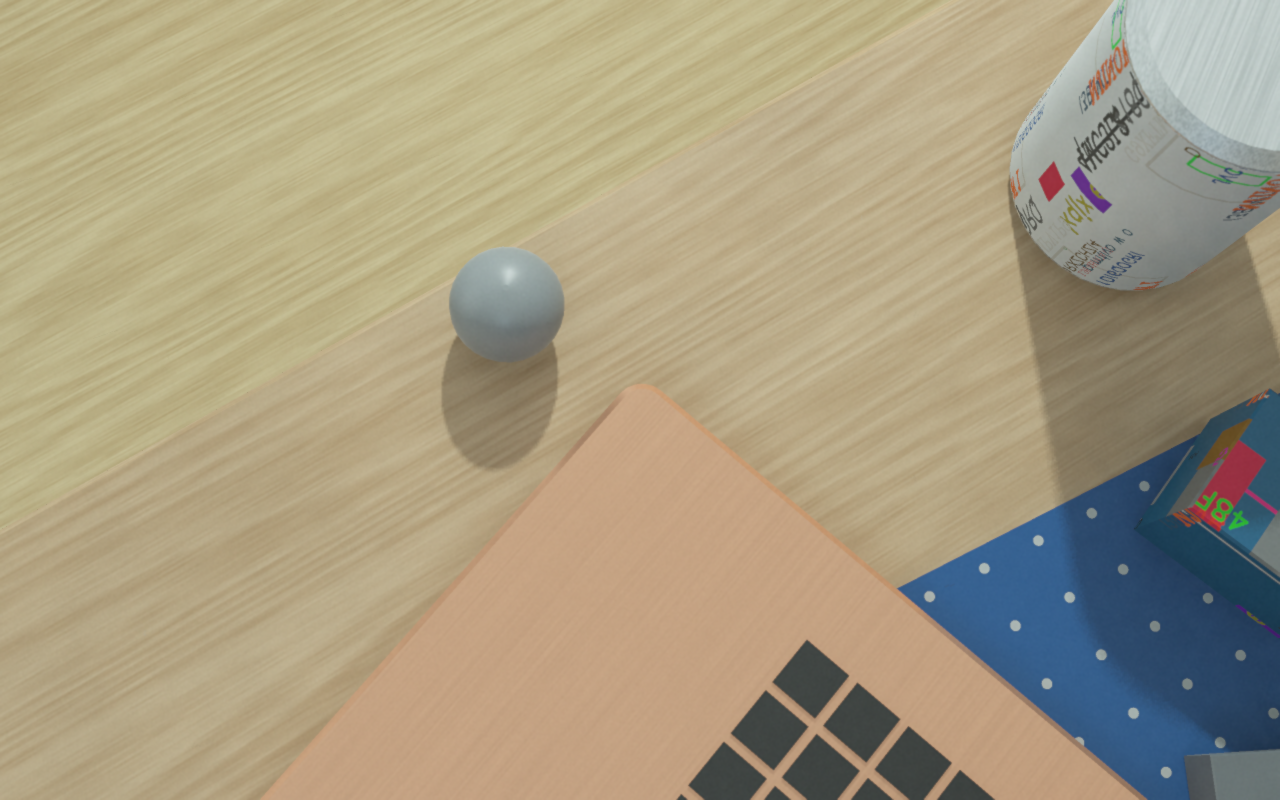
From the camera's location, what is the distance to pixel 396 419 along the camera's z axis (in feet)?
1.552

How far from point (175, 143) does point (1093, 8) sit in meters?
0.947

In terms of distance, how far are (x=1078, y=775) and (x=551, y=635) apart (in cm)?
15.7

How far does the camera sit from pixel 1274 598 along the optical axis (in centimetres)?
44.9

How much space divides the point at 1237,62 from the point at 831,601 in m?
0.184

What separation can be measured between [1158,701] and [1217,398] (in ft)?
0.322

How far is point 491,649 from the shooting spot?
0.446m

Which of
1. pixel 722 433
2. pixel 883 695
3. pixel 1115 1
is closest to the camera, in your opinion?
pixel 1115 1

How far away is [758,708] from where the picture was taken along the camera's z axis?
0.446 meters

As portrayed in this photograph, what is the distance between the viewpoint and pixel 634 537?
45.6 centimetres

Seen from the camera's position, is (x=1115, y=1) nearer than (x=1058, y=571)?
Yes

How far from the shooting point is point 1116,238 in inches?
18.02

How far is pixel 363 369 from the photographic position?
18.73 inches

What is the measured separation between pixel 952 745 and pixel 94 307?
3.232ft

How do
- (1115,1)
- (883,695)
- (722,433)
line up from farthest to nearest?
(722,433), (883,695), (1115,1)

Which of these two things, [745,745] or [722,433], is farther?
[722,433]

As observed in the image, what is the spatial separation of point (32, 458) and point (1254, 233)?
997 mm

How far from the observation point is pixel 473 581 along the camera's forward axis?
1.475 feet

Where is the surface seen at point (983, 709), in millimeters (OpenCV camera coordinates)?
(100, 90, 451)

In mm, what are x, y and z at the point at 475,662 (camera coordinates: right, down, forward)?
(-47, 75, 444)

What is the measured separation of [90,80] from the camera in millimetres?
1302

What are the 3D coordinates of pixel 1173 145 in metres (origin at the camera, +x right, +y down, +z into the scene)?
(0.138, -0.066, 0.401)
